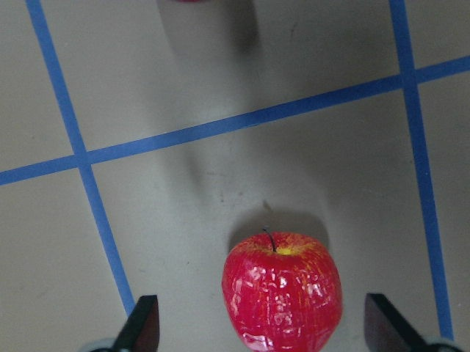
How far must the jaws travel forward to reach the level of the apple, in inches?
1.5 inches
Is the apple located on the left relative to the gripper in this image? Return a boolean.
false
